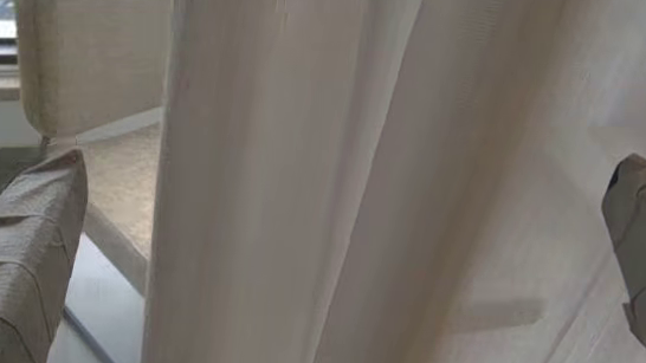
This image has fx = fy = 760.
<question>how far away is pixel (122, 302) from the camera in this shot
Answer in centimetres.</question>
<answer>175.5</answer>
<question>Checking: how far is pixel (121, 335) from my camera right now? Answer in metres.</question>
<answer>1.689</answer>
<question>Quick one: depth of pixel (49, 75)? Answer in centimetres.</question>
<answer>150.5</answer>
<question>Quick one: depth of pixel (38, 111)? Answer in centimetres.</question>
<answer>153.0</answer>
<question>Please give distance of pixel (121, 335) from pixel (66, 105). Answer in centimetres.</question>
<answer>52.8</answer>
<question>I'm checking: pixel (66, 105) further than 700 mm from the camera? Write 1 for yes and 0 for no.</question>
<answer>1</answer>
